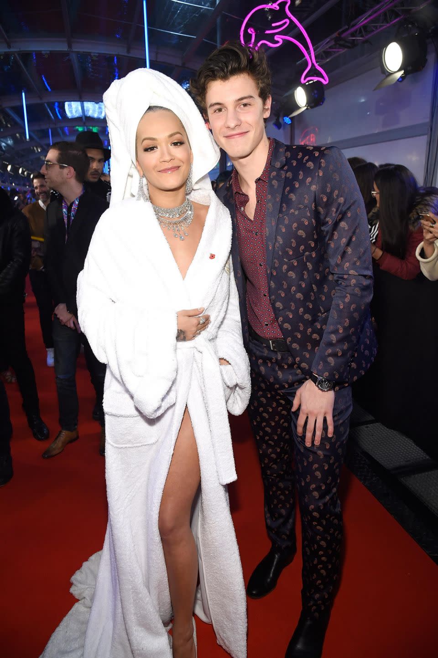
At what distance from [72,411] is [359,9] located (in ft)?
20.4

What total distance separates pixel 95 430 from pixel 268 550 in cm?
178

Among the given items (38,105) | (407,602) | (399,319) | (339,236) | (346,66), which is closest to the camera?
(339,236)

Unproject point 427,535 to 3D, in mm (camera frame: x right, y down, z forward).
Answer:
(1076, 1069, 2236)

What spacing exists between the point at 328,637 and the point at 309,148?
1900 millimetres

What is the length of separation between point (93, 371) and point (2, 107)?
42.1 ft

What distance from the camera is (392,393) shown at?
3.13 m

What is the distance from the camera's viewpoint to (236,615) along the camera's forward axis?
1.64 meters

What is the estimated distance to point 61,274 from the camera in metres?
2.96

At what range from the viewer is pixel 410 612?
1.83m

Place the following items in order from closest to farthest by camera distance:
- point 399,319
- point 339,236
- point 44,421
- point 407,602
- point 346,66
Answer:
1. point 339,236
2. point 407,602
3. point 399,319
4. point 44,421
5. point 346,66

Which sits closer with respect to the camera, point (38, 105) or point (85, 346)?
point (85, 346)

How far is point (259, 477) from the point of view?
2.80m

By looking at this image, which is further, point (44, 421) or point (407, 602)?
point (44, 421)

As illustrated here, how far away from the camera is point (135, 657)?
5.24ft

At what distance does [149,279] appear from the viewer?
1.44m

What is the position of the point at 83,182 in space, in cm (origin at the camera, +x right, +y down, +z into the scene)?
(-91, -98, 291)

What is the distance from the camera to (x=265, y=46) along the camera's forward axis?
7809 mm

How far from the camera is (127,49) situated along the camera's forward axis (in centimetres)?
915

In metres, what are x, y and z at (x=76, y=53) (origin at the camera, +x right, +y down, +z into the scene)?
(-3.10, -6.02, 9.45)

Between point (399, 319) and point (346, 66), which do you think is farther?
point (346, 66)

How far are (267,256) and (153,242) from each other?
404 millimetres

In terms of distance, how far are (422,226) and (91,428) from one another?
2.81 meters
